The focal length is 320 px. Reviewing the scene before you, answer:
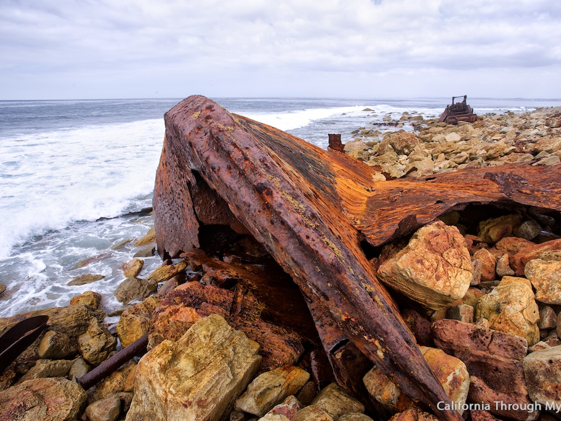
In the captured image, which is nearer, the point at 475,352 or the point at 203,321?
the point at 475,352

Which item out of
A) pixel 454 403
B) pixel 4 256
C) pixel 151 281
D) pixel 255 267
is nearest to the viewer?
pixel 454 403

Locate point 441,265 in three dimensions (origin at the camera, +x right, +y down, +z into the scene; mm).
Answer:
(915, 315, 1780)

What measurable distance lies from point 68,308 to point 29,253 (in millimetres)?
3100

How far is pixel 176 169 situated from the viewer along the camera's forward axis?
298 centimetres

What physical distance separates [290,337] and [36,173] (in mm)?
10763

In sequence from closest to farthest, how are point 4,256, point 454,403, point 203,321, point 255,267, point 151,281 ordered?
1. point 454,403
2. point 203,321
3. point 255,267
4. point 151,281
5. point 4,256

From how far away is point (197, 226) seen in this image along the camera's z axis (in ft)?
9.21

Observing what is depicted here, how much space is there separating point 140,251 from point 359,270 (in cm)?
411

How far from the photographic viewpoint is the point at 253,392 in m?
1.80

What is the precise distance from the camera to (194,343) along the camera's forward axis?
1.90 meters

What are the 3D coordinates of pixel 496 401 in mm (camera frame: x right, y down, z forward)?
(1040, 920, 1498)

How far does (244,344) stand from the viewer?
1994mm

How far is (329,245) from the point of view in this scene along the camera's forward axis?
58.6 inches

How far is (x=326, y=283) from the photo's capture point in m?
1.47

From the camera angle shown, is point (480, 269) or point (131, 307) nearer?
point (480, 269)

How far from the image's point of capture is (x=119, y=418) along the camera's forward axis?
2.12 meters

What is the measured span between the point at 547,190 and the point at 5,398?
13.0ft

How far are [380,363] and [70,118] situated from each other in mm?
35546

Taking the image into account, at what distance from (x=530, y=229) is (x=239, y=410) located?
2.71 metres

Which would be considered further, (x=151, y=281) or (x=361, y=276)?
(x=151, y=281)

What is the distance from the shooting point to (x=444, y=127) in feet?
55.0

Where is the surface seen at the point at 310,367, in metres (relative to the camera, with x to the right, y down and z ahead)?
(0.19, 0.99, 2.02)
